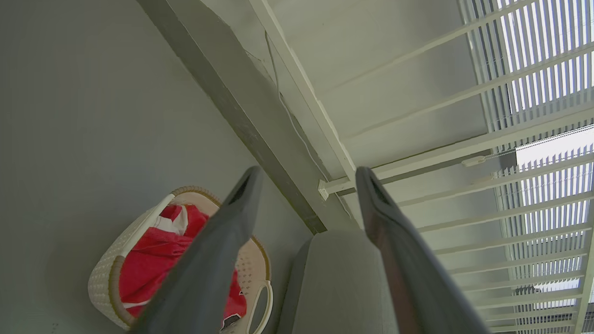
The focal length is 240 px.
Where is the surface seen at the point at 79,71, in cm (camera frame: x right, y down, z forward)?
(-41.6, -18.2, 43.2)

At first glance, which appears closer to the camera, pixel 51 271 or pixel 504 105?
pixel 51 271

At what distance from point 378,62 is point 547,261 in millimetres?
1209

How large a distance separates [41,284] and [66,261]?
40 mm

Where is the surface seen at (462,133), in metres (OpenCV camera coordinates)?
(0.631, -0.127, 0.882)

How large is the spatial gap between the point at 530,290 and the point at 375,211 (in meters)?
1.707

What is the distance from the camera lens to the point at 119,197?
0.433 metres

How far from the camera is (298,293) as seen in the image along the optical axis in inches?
25.16

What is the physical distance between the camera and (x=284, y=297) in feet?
2.376

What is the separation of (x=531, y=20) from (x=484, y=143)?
1.219ft

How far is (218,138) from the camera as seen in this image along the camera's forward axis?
0.703m

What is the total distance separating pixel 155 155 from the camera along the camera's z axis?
0.518 meters

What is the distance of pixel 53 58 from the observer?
15.66 inches

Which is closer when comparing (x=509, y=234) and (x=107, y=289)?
(x=107, y=289)

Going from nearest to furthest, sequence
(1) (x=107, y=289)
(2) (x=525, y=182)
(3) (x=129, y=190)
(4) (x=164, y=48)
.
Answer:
(1) (x=107, y=289) < (3) (x=129, y=190) < (4) (x=164, y=48) < (2) (x=525, y=182)

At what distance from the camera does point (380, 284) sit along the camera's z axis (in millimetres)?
577

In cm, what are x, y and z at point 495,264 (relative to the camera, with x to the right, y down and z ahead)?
(97.7, 48.2, 112.2)

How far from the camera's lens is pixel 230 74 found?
72.8 centimetres

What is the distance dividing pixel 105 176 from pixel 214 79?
15.37 inches

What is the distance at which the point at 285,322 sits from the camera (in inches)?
23.67

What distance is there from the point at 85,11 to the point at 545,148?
4.587 feet

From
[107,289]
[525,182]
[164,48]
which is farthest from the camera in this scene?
[525,182]

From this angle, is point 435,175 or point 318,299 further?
point 435,175
